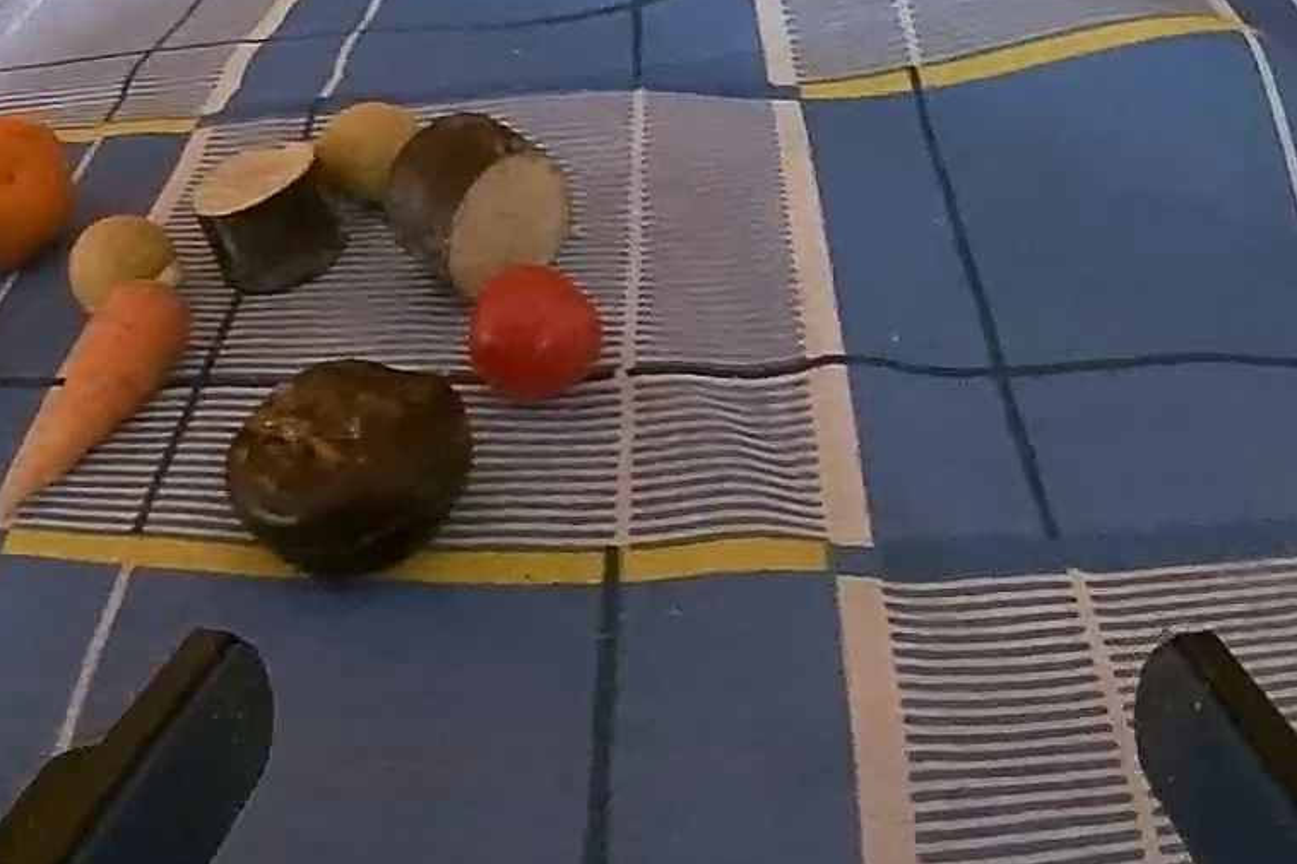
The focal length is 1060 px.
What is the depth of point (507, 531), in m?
0.18
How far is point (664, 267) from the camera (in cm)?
23.6
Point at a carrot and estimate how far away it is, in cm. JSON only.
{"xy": [139, 331], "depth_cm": 20.3}
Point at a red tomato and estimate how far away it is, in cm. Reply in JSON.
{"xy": [529, 331], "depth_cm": 19.6}
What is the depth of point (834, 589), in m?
0.17
